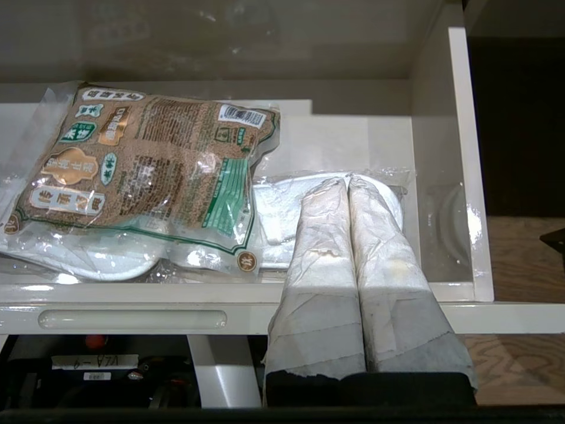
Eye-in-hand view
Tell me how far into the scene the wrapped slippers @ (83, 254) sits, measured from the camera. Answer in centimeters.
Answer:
42.9 cm
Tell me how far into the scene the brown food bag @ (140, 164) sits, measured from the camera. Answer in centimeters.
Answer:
43.8 cm
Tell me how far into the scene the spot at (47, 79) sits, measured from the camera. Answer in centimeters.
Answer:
53.5 cm
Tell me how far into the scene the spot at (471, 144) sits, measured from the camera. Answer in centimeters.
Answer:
31.9 cm
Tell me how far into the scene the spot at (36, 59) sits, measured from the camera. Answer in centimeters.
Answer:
48.6 cm
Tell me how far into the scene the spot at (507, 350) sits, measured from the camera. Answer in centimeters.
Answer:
77.7 cm
